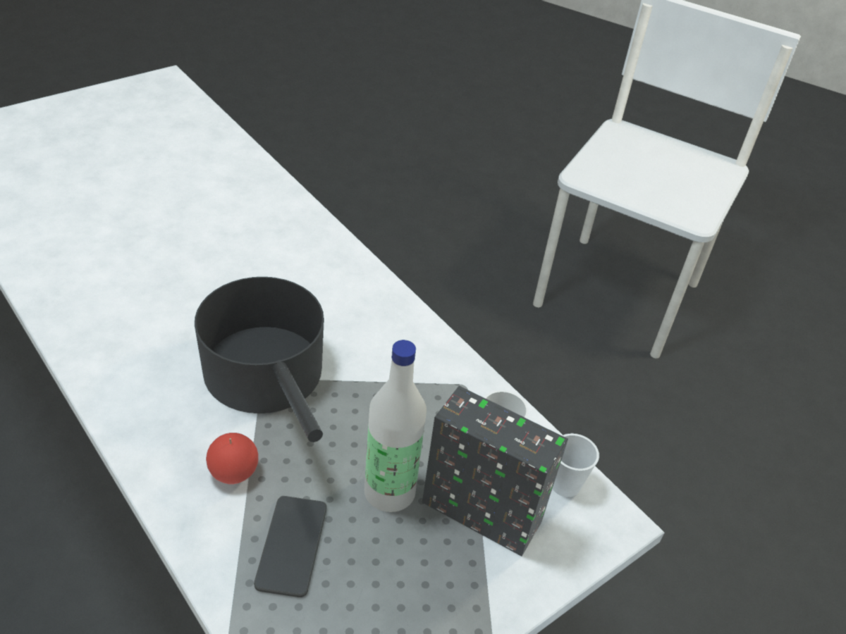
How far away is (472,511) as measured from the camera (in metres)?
1.22

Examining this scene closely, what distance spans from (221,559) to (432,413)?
40.2 centimetres

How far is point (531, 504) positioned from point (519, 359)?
1360 millimetres

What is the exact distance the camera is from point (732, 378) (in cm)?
250.7

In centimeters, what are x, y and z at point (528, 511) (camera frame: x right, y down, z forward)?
(14.0, 25.7, 115.3)

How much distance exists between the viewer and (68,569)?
190.5 cm

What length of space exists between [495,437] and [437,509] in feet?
0.66

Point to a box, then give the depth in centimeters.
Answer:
(491, 469), 114.2 centimeters

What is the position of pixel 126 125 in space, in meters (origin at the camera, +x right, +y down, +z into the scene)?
(-0.657, -0.424, 1.928)

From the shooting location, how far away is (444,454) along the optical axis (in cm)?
117.7

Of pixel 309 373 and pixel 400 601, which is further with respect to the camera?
pixel 309 373

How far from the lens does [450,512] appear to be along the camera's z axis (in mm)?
1250

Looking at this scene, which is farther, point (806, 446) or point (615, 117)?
point (615, 117)

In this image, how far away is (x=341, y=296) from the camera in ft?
5.20

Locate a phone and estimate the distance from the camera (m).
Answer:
(291, 547), 1.195 m

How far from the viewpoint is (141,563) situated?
1931 millimetres

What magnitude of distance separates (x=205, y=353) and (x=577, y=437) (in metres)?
0.57

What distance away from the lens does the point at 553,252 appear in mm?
2512

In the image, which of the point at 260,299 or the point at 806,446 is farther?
the point at 806,446
